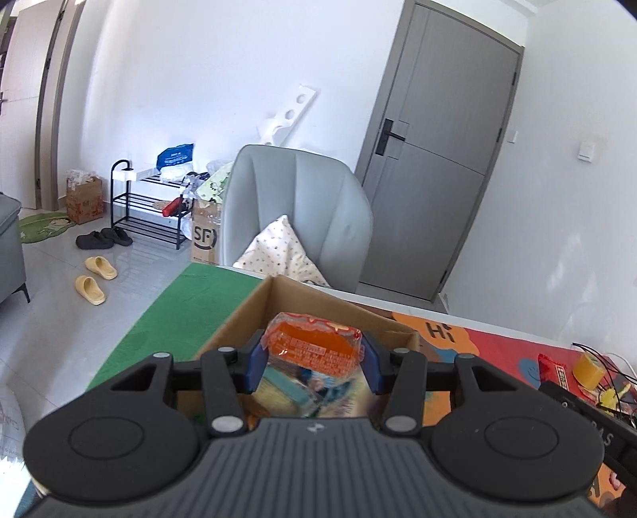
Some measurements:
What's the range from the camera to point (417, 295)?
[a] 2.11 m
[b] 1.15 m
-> a
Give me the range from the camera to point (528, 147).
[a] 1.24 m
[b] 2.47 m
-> a
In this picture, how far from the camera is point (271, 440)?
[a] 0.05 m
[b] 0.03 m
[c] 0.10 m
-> a
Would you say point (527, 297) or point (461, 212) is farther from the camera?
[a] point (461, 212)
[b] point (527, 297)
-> a
